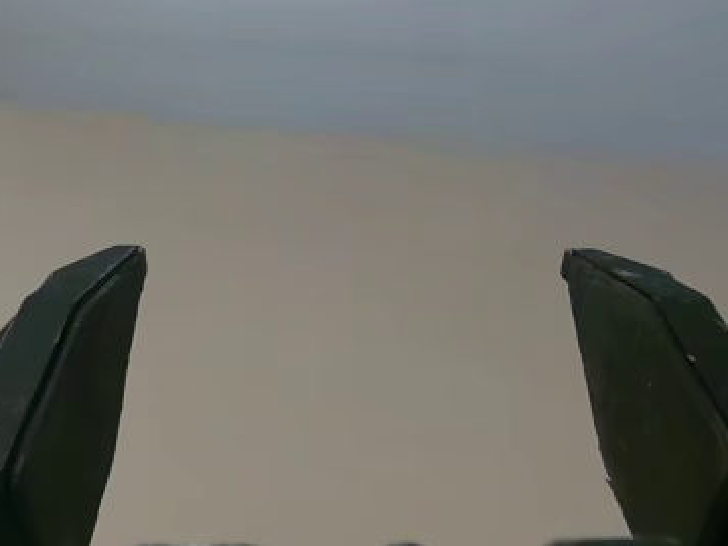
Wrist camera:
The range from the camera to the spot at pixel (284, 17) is 127 cm.
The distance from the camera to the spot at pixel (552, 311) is 65 cm.
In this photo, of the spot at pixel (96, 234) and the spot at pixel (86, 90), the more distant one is the spot at pixel (86, 90).
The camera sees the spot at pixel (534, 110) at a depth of 131 cm.
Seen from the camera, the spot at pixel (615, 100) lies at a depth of 129 cm.
